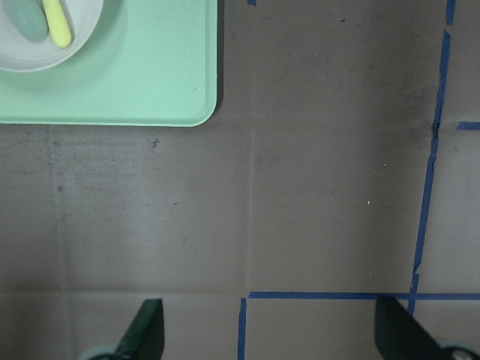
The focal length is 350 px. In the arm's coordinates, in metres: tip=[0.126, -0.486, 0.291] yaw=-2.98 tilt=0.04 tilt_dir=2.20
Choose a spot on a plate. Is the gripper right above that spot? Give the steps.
Plate: at (22, 55)
Going straight down, the gripper lands at: (248, 193)
Offset right in the picture ≈ -0.261 m
Offset up in the picture ≈ 0.175 m
Picture right, in the arm's axes = (cos(yaw), sin(yaw)) = (cos(-2.98), sin(-2.98)) = (-0.987, -0.161)
Picture up, in the arm's axes = (-sin(yaw), cos(yaw)) = (0.161, -0.987)
Move = offset right × picture right + offset up × picture up = -0.261 × (-0.987, -0.161) + 0.175 × (0.161, -0.987) = (0.286, -0.131) m
Target = tip + move = (0.126, -0.486) + (0.286, -0.131) = (0.412, -0.617) m
Length of the move = √(0.286² + (-0.131)²) = 0.315 m
Lined up (within 0.02 m)? 0.315 ≥ 0.02, so no
